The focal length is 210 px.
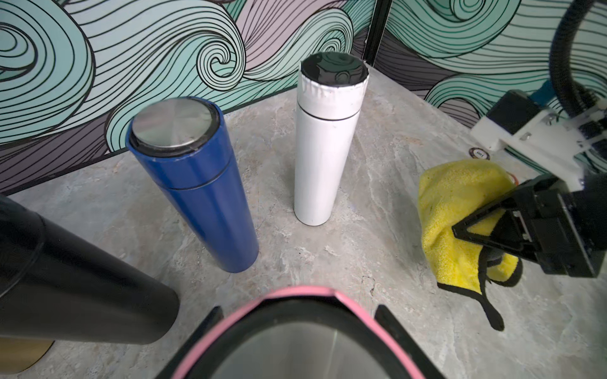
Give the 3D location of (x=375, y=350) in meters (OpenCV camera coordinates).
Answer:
(0.025, 0.049, 0.071)

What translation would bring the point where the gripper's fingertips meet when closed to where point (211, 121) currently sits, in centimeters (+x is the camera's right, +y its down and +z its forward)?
(-6.2, -9.7, 5.4)

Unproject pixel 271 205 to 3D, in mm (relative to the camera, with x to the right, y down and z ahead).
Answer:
(-49, 20, 374)

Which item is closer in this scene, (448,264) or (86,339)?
(86,339)

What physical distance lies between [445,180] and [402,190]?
0.144 m

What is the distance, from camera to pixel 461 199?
0.242 m

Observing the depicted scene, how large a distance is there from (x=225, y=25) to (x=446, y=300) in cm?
60.1

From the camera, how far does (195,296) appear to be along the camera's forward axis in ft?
0.954

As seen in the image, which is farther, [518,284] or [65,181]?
[65,181]

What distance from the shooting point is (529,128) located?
0.187 metres

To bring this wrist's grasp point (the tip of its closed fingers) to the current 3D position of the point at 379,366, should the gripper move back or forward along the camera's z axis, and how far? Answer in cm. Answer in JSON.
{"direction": "back", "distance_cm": 2.7}

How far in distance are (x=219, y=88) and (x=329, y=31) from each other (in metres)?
0.338

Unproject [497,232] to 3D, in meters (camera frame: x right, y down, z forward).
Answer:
(0.197, 0.036, 0.210)

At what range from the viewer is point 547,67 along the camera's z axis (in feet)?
1.385

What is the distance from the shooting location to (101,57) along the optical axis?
0.358m

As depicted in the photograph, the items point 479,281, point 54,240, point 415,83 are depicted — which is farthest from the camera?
point 415,83

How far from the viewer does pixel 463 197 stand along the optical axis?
0.241m

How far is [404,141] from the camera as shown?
479 mm

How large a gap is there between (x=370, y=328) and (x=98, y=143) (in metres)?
0.576

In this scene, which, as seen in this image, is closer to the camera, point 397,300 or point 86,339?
point 86,339

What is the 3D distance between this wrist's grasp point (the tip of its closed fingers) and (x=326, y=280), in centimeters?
22.6

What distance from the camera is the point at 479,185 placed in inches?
9.29

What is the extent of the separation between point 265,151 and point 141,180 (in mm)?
235

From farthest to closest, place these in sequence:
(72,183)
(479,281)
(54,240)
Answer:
1. (72,183)
2. (479,281)
3. (54,240)

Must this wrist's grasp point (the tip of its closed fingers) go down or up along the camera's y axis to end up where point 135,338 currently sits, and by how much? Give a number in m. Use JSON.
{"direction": "down", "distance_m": 0.094}

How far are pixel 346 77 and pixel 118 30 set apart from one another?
411mm

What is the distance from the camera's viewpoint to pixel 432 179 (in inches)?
10.93
